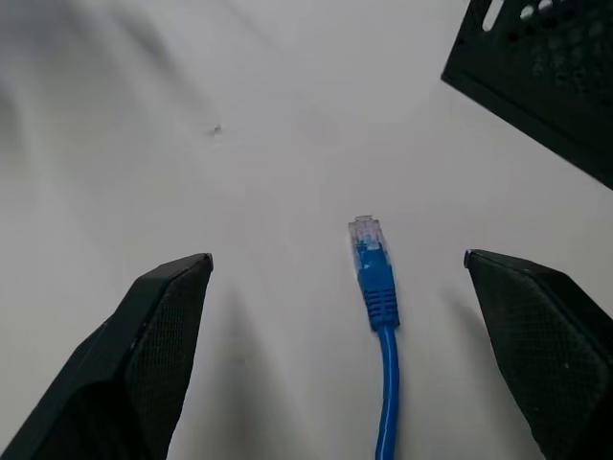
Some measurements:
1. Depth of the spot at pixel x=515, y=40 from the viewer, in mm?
About 165 millimeters.
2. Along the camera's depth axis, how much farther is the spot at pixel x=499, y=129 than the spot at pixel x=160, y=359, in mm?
About 123 millimeters.
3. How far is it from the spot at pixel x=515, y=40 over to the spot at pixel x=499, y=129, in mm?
About 42 millimeters.
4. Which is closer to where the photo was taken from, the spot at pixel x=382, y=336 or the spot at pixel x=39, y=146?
The spot at pixel x=382, y=336.
